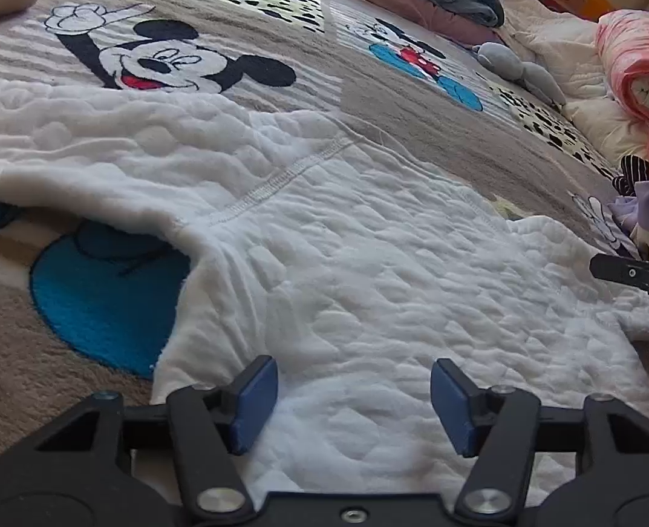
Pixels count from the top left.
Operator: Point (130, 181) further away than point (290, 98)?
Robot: no
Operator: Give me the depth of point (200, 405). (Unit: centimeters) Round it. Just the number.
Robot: 9
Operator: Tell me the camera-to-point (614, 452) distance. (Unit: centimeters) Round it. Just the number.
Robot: 6
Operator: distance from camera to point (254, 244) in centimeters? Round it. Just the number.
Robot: 19
